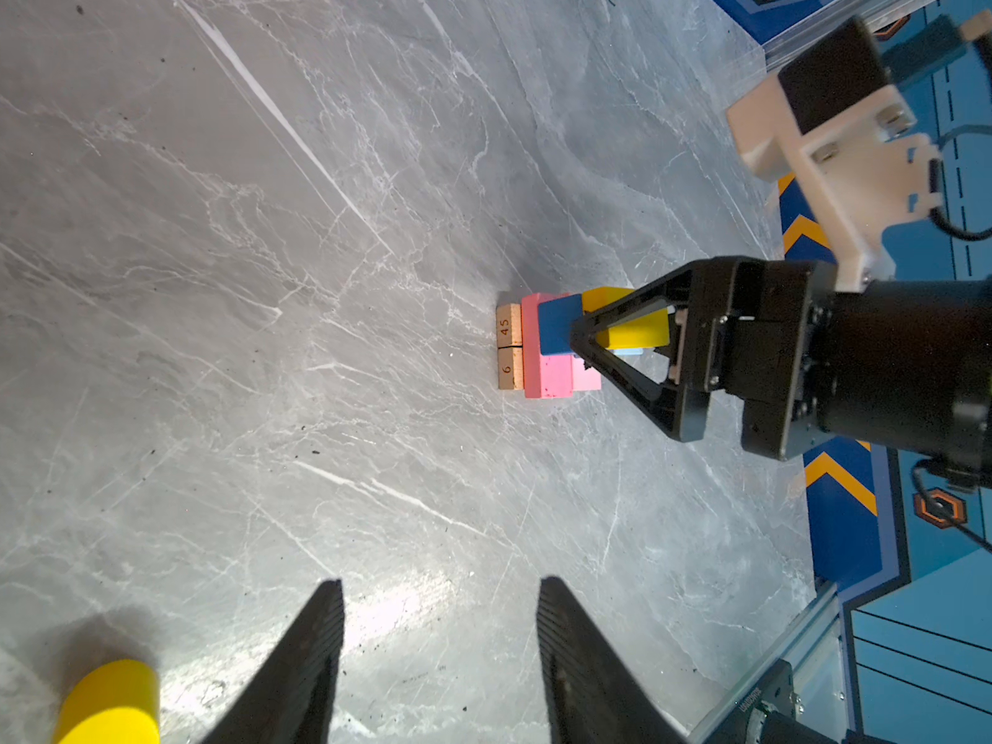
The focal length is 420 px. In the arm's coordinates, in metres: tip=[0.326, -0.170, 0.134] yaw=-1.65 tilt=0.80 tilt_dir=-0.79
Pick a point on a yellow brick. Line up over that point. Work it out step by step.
Yellow brick: at (636, 332)
Spot straight below the gripper: (292, 507)
Gap right in the image ≈ 0.147 m
Gap up in the image ≈ 0.079 m
Image right, in the arm's axes = (cos(yaw), sin(yaw)) = (cos(-1.65), sin(-1.65)) = (-0.079, -0.997)
Image up, in the arm's axes = (-sin(yaw), cos(yaw)) = (0.997, -0.079)
Move = gap right * image right + gap up * image up = 0.147 * (-0.079, -0.997) + 0.079 * (0.997, -0.079) = (0.067, -0.153) m
Target = tip + move = (0.326, -0.170) + (0.067, -0.153) = (0.393, -0.323) m
Distance to move = sqrt(0.067^2 + (-0.153)^2) = 0.167 m
Lined up already (within 0.02 m)? 0.167 >= 0.02, so no
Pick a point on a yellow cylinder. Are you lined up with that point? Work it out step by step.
Yellow cylinder: at (110, 703)
Spot straight below the gripper: (292, 507)
Gap right in the image ≈ -0.062 m
Gap up in the image ≈ -0.046 m
Image right, in the arm's axes = (cos(yaw), sin(yaw)) = (cos(-1.65), sin(-1.65)) = (-0.079, -0.997)
Image up, in the arm's axes = (-sin(yaw), cos(yaw)) = (0.997, -0.079)
Move = gap right * image right + gap up * image up = -0.062 * (-0.079, -0.997) + (-0.046) * (0.997, -0.079) = (-0.041, 0.065) m
Target = tip + move = (0.326, -0.170) + (-0.041, 0.065) = (0.285, -0.105) m
Distance to move = sqrt((-0.041)^2 + 0.065^2) = 0.077 m
Lined up (within 0.02 m)? 0.077 >= 0.02, so no
